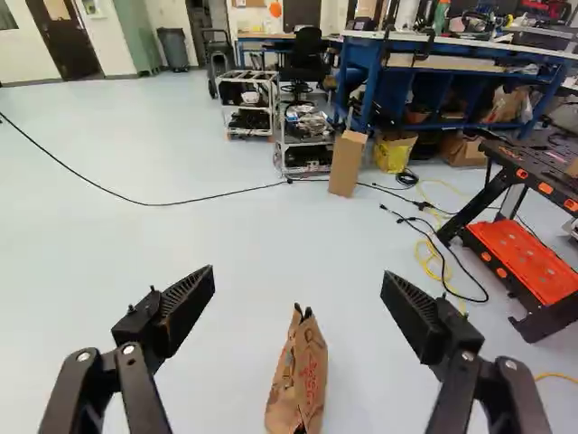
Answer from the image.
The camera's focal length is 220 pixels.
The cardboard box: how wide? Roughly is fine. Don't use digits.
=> twenty centimetres
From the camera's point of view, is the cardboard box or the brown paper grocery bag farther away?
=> the cardboard box
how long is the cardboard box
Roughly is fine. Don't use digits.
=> forty-seven centimetres
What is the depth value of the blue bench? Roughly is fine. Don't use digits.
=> one hundred fifty centimetres
